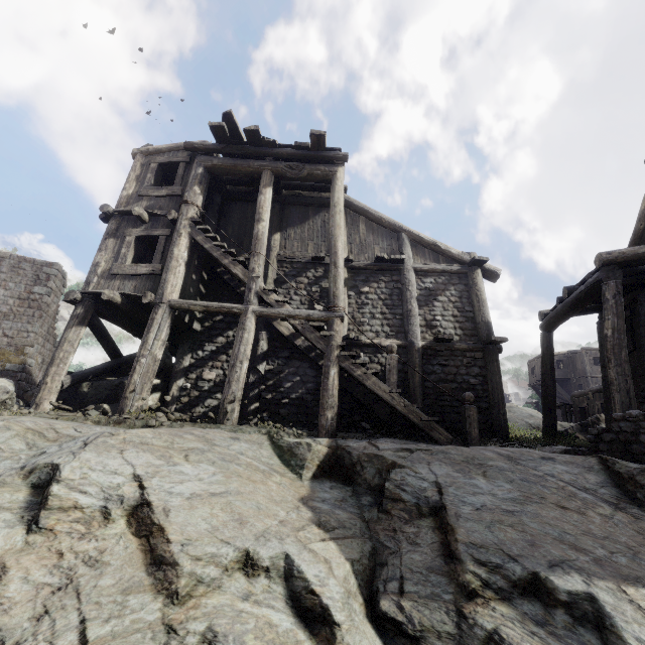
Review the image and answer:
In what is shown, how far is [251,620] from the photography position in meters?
3.07

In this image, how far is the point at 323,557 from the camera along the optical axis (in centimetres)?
377

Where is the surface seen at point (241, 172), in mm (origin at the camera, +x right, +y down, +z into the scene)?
(-2608, -4811, 10367)

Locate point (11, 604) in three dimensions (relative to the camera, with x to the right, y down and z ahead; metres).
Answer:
(-2.67, 2.42, 2.77)

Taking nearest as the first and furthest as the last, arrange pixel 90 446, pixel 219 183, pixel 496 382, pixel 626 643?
pixel 626 643, pixel 90 446, pixel 496 382, pixel 219 183

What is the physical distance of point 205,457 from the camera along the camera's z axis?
15.7ft

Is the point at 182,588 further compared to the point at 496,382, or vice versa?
the point at 496,382

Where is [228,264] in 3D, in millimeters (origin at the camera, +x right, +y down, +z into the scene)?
(-2668, -1641, 9133)

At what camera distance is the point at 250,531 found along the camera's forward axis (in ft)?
12.3

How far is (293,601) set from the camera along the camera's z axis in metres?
3.37

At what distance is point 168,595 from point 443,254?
1171 cm

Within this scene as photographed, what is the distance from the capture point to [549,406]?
12.1m

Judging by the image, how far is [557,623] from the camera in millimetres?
3082

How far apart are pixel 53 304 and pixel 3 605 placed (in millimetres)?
20741

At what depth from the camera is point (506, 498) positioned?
438 centimetres

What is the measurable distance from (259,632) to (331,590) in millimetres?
791

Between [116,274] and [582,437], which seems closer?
[116,274]

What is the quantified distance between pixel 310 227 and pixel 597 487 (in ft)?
34.6

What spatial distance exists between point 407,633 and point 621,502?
335 cm

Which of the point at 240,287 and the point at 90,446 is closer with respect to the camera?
the point at 90,446

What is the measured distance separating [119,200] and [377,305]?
8.88m

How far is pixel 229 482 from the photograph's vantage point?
4.45 metres

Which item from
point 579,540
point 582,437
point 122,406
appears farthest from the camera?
point 582,437
